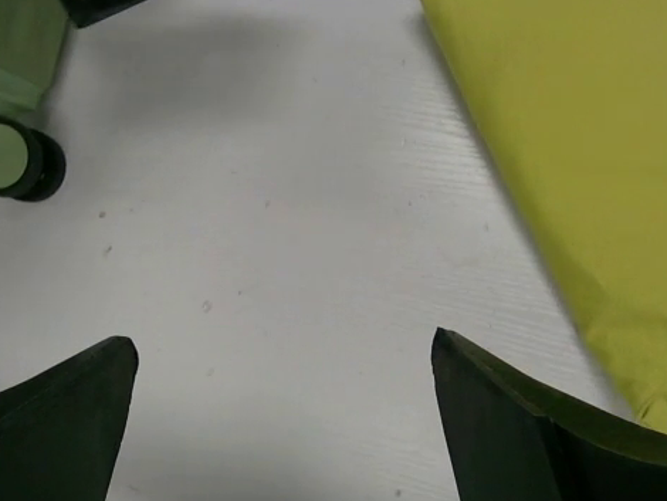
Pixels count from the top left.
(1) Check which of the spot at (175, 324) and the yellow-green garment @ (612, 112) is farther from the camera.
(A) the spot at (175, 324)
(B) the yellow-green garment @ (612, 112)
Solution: A
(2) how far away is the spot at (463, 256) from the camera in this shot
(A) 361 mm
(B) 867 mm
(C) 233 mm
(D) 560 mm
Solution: A
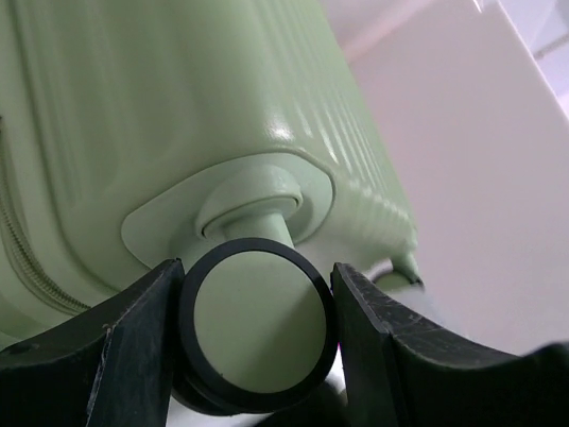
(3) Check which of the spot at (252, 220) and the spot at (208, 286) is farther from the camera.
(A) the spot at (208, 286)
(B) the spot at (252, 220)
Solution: B
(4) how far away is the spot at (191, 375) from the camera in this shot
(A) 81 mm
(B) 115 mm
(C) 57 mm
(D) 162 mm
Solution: B
